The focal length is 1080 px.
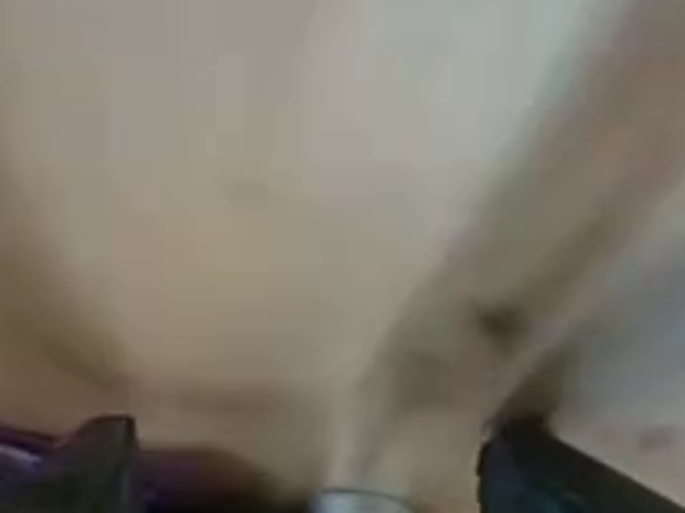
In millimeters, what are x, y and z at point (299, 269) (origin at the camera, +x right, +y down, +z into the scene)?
(-3, 1, 79)

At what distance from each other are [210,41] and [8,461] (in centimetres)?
8.8

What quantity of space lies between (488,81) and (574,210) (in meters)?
0.014

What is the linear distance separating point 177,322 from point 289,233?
0.019 metres

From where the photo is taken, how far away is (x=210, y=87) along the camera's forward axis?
6.0 cm

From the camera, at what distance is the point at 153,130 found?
6.4cm

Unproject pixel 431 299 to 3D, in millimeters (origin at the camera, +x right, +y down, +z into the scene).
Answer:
(6, 3, 82)

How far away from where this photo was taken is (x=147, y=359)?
0.314 ft

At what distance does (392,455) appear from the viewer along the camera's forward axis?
0.374ft

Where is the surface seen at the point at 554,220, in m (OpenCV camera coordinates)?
(0.013, -0.002, 0.070)

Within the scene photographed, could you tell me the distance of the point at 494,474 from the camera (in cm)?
10.0

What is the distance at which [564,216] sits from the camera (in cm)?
7.0

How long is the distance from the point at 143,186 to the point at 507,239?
0.024 m

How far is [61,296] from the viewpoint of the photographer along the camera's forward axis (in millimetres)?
85

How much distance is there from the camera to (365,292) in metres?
0.081

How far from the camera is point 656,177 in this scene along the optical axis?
65 mm
